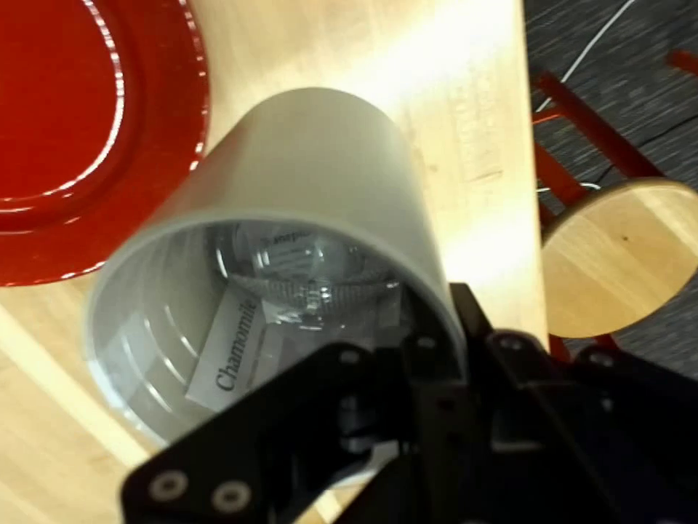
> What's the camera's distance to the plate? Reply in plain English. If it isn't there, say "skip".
I'd estimate 31 cm.
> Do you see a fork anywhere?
no
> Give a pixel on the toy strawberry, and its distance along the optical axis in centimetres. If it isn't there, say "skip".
skip
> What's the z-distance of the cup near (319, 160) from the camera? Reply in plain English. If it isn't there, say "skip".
The cup near (319, 160) sits about 15 cm away.
